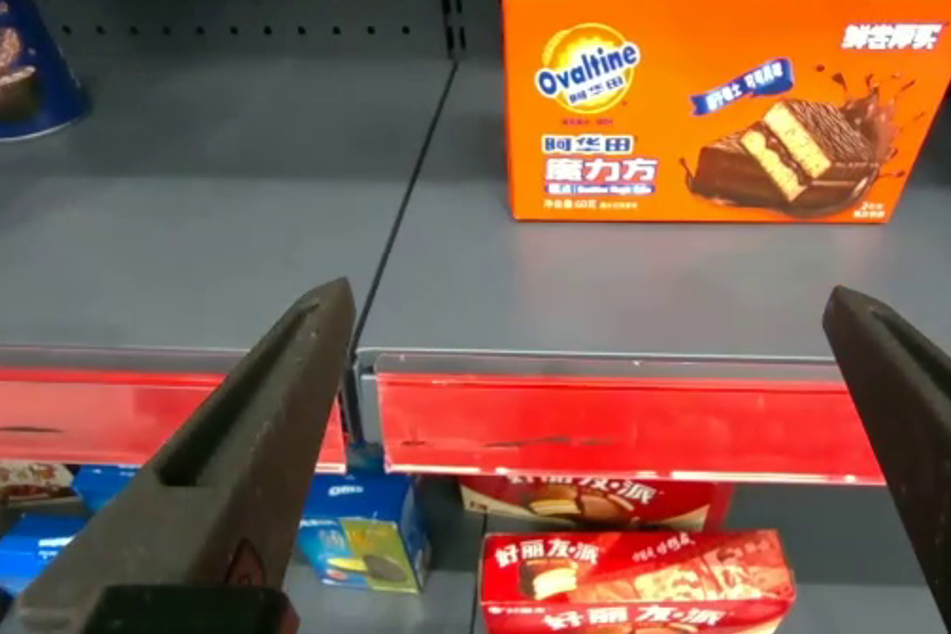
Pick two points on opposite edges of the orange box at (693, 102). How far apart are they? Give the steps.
Real size ≈ 17.7 cm
Edges: (506, 102), (940, 102)
Size in the image = 940 - 506 = 434 px
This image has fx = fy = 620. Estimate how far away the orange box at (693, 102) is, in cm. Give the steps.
Distance from the camera = focal length · real size / size in the image = 620 · 17.7 / 434 = 25.3 cm
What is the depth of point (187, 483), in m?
0.077
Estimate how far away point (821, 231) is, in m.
0.286
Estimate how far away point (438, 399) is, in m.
0.233
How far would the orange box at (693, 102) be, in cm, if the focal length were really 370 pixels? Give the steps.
Distance from the camera = focal length · real size / size in the image = 370 · 17.7 / 434 = 15.1 cm
